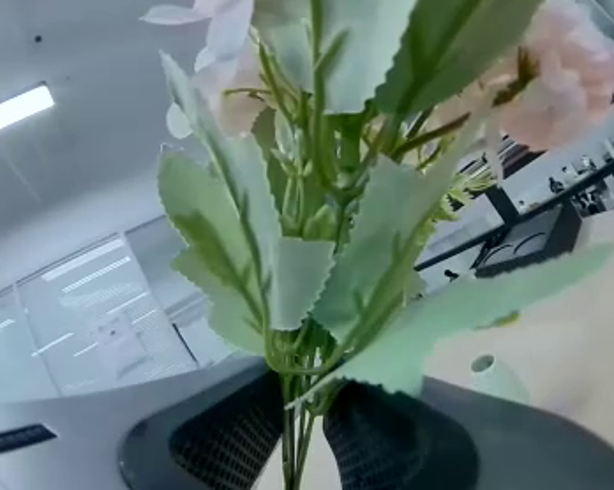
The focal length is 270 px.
The camera's distance to the spot at pixel (92, 178) comes out to 214 centimetres.
The distance separating the spot at pixel (69, 323) and the spot at pixel (106, 244) is roughly 79 centimetres.
In this photo, of the spot at pixel (69, 323) and the spot at pixel (540, 332), the one closer to the camera is the spot at pixel (540, 332).
